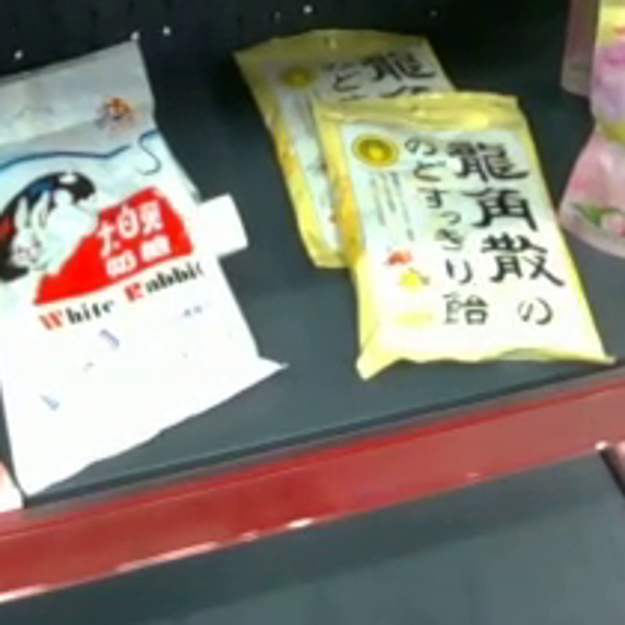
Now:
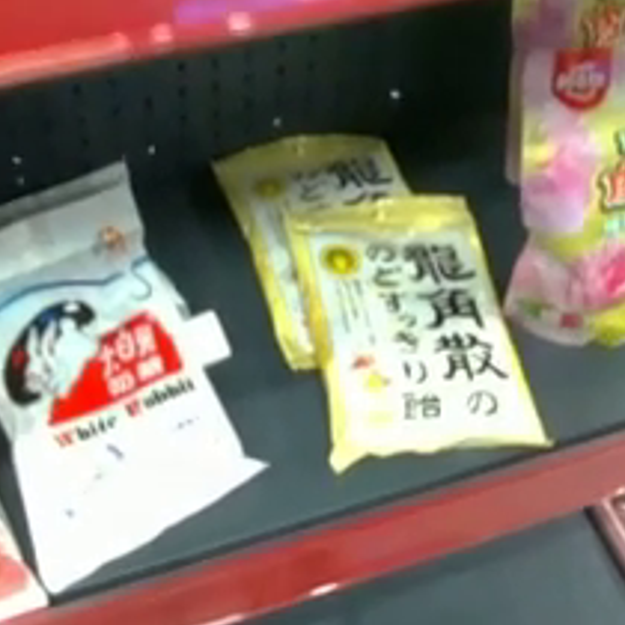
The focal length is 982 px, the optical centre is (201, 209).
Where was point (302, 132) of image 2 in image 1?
[334, 26]
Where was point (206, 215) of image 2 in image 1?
[225, 104]
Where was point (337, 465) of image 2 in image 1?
[365, 371]
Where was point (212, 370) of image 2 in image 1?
[226, 261]
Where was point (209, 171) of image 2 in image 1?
[231, 61]
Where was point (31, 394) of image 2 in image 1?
[16, 269]
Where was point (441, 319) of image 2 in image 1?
[489, 219]
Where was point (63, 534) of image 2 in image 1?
[43, 426]
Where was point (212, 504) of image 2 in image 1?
[219, 405]
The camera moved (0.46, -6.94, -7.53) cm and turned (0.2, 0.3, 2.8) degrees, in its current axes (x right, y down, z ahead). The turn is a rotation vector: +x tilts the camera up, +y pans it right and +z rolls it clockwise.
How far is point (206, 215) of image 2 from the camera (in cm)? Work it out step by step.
Match in image 1: (225, 104)
Lens distortion: small
With the camera's turn undone = (225, 104) rotated by (-0.2, -0.3, -2.8) degrees = (215, 107)
Shift in y = 107 - 215 = -108 px
Pixels from centre = 107 - 209 = -102 px
Depth = (focal length × move down - pixels from centre × move ahead) / shift = (982 × (-6.94) - (-102) × (-7.53)) / (-108) = (-6815.08 - 768.06) / (-108) = -7583.14 / (-108) = 70.2 cm
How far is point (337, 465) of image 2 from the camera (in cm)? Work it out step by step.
Match in image 1: (365, 371)
Lens distortion: small
With the camera's turn undone = (365, 371) rotated by (-0.2, -0.3, -2.8) degrees = (368, 366)
Shift in y = 366 - 465 = -99 px
Pixels from centre = 366 - 209 = 157 px
Depth = (focal length × move down - pixels from centre × move ahead) / shift = (982 × (-6.94) - 157 × (-7.53)) / (-99) = (-6815.08 - (-1182.21)) / (-99) = -5632.87 / (-99) = 56.9 cm
